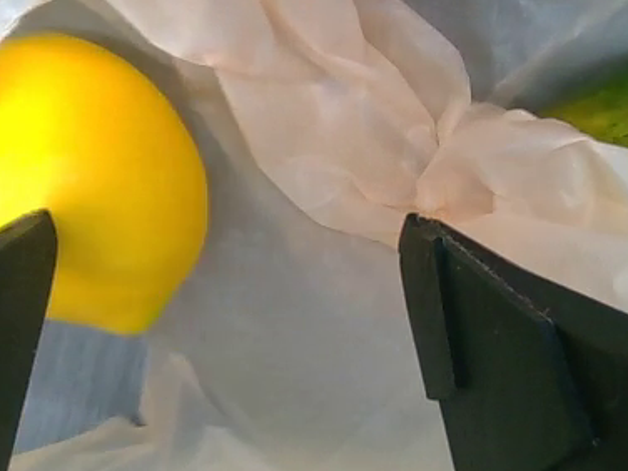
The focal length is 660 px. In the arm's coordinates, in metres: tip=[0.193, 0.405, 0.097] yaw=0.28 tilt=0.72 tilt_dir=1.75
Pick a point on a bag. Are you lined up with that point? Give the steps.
Bag: pixel (289, 440)
Going straight down, the gripper lands at: (214, 176)
Error right in the picture: about 0.026 m
Error up in the picture: about -0.093 m
Picture right, in the arm's axes = (cos(yaw), sin(yaw)) = (cos(0.28), sin(0.28)) = (0.961, 0.276)
Picture up, in the arm's axes = (-sin(yaw), cos(yaw)) = (-0.276, 0.961)
Move = error right * picture right + error up * picture up = 0.026 * (0.961, 0.276) + (-0.093) * (-0.276, 0.961) = (0.051, -0.082) m
Target = tip + move = (0.193, 0.405) + (0.051, -0.082) = (0.244, 0.323) m
Length of the move = sqrt(0.051^2 + (-0.082)^2) = 0.097 m
Lined up (within 0.02 m)? 0.097 >= 0.02, so no
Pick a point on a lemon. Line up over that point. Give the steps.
Lemon: pixel (59, 127)
Going straight down, the gripper lands at: (214, 176)
Error right in the picture: about -0.040 m
Error up in the picture: about 0.023 m
Picture right, in the arm's axes = (cos(yaw), sin(yaw)) = (cos(0.28), sin(0.28)) = (0.961, 0.276)
Picture up, in the arm's axes = (-sin(yaw), cos(yaw)) = (-0.276, 0.961)
Move = error right * picture right + error up * picture up = -0.040 * (0.961, 0.276) + 0.023 * (-0.276, 0.961) = (-0.045, 0.011) m
Target = tip + move = (0.193, 0.405) + (-0.045, 0.011) = (0.148, 0.416) m
Length of the move = sqrt((-0.045)^2 + 0.011^2) = 0.046 m
Lined up before moving (within 0.02 m)? 0.046 >= 0.02, so no
